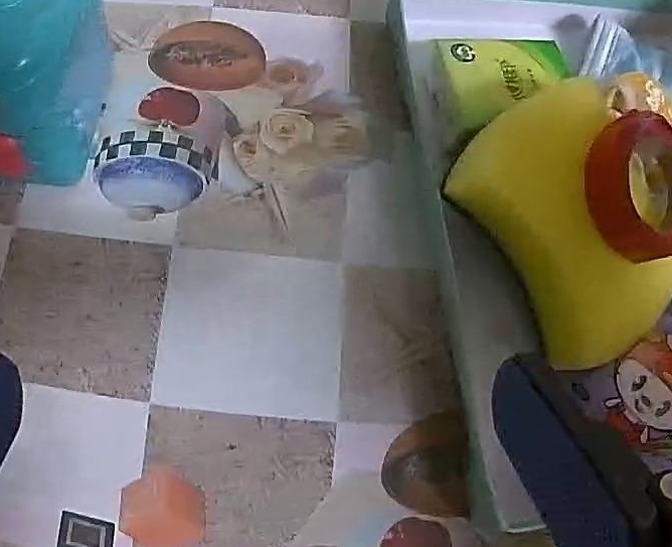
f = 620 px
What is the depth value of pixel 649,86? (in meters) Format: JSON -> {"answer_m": 0.233}
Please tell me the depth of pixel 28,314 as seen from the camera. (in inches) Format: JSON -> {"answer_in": 8.3}
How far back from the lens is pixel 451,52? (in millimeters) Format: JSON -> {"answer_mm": 244}
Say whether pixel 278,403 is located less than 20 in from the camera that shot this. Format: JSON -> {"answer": true}
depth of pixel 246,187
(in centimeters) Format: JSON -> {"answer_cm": 24.2}
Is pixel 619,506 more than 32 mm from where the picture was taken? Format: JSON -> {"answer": true}
